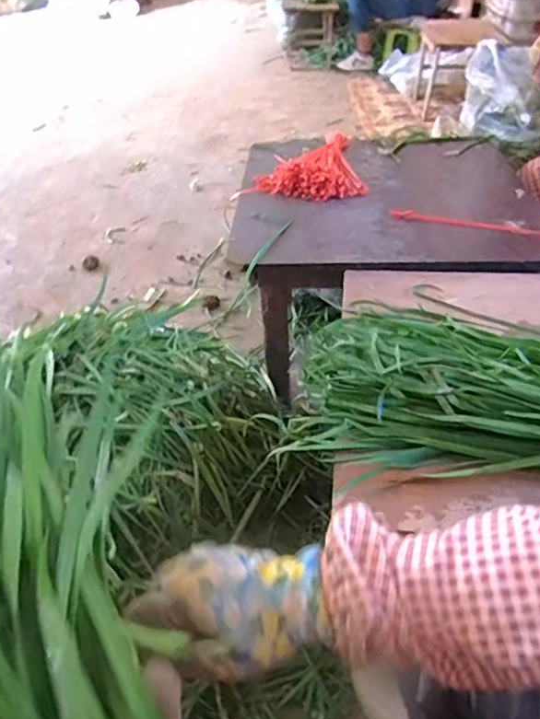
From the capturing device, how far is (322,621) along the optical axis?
1.069ft

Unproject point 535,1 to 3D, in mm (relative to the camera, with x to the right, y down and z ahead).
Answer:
(1004, -1354, 2046)

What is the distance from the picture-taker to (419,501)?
0.544 meters

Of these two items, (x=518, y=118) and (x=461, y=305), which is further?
(x=518, y=118)

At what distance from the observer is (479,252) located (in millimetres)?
882

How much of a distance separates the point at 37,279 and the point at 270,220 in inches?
33.74

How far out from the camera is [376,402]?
0.635 metres

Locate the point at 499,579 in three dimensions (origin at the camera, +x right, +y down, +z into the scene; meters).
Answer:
(0.127, 0.122, 0.302)

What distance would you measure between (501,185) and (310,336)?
0.552 meters

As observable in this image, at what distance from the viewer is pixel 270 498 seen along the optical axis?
850 millimetres

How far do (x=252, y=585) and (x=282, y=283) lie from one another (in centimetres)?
64.9

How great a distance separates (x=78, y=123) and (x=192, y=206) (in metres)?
0.915

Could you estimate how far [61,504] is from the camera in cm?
28.9

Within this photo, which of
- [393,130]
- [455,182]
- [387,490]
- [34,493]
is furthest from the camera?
[393,130]

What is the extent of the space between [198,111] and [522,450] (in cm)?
228.9

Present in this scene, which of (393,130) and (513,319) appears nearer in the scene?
(513,319)

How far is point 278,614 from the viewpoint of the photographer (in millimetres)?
333

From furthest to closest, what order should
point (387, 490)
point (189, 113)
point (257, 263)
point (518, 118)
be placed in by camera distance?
point (189, 113), point (518, 118), point (257, 263), point (387, 490)

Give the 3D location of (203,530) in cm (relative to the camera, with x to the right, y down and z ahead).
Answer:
(-9.5, 24.4, 77.9)

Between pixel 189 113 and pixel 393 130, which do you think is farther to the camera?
pixel 189 113

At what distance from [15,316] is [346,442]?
1137 millimetres

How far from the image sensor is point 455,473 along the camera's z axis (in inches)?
21.89

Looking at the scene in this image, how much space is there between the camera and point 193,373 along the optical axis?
0.852m
